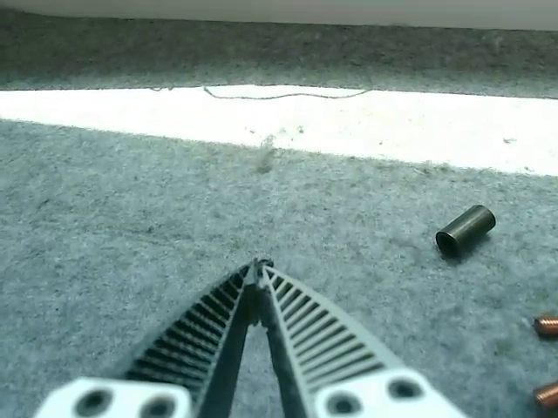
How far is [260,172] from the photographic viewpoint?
0.296 meters

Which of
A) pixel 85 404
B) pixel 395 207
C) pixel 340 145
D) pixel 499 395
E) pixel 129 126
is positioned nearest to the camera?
pixel 85 404

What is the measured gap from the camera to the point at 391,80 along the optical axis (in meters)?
0.361

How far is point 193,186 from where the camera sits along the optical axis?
29.2 cm

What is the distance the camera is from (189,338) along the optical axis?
9.4 centimetres

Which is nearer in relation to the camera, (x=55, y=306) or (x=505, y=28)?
(x=55, y=306)

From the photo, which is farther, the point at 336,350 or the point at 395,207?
the point at 395,207

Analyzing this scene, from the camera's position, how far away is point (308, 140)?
1.035 feet

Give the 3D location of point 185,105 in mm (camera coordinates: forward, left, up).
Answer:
(354, 84, 92)

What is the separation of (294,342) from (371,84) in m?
0.313

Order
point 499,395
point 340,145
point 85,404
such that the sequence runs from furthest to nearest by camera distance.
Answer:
point 340,145 → point 499,395 → point 85,404

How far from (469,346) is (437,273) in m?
0.044

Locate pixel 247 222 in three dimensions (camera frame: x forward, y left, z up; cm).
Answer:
(26.8, 2.2, -1.0)

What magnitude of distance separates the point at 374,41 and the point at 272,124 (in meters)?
0.160

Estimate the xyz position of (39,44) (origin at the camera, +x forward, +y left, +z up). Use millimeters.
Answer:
(436, 266, 181)

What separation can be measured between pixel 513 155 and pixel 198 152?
0.239 meters

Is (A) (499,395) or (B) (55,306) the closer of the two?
(A) (499,395)

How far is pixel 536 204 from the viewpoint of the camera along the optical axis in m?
0.264

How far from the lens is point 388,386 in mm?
74

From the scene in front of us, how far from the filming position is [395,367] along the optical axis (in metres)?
0.080

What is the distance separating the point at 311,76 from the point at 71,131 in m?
0.220

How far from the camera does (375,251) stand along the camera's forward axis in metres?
0.248

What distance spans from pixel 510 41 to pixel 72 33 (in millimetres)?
468
